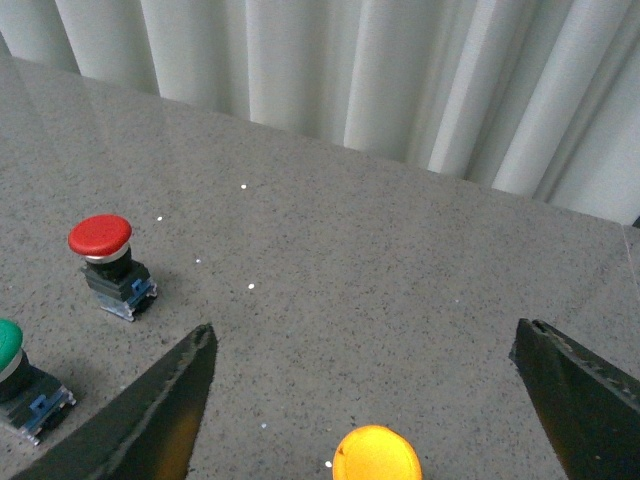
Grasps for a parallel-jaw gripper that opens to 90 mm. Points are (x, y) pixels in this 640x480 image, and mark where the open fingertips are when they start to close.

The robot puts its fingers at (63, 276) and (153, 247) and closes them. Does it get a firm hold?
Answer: Yes

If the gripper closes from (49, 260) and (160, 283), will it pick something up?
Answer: Yes

